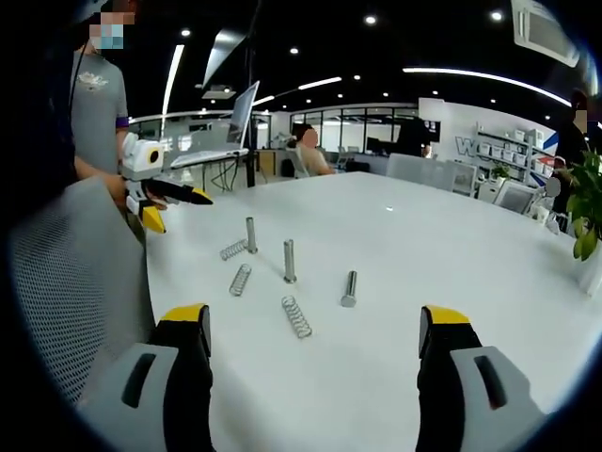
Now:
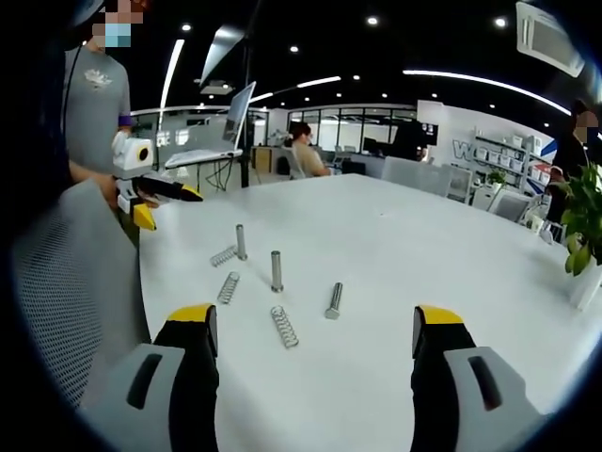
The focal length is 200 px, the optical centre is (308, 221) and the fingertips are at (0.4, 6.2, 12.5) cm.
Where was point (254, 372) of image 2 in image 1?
[266, 365]
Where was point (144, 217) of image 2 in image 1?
[153, 219]
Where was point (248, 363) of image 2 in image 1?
[260, 356]
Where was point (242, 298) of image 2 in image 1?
[253, 290]
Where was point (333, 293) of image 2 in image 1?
[348, 281]
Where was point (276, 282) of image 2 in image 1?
[288, 272]
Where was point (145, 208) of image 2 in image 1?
[154, 210]
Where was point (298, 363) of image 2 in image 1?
[311, 354]
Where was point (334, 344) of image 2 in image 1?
[350, 332]
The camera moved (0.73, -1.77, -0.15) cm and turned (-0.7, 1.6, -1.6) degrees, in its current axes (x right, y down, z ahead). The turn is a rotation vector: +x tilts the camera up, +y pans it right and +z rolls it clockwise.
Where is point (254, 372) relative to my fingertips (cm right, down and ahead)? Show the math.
Same point in image 1: (266, 365)
Lens distortion: too large to triangulate
Depth by eye ≈ 14.1 cm
Right of the camera ≈ -5.0 cm
Down from the camera ≈ 14.0 cm
From the fingertips = (right, down, depth) - fingertips = (-5.0, 14.0, 14.1) - (0.4, 6.2, 12.5) = (-5.4, 7.8, 1.6) cm
Would closing now pinch that exact spot? no
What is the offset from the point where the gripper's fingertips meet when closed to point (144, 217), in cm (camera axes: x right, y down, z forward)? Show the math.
Same point in image 1: (153, 219)
Lens distortion: too large to triangulate
Depth by eye ≈ 20.1 cm
Right of the camera ≈ -22.1 cm
Down from the camera ≈ -0.6 cm
From the fingertips = (right, down, depth) - fingertips = (-22.1, -0.6, 20.1) - (0.4, 6.2, 12.5) = (-22.5, -6.8, 7.6) cm
Would closing now pinch that exact spot? no
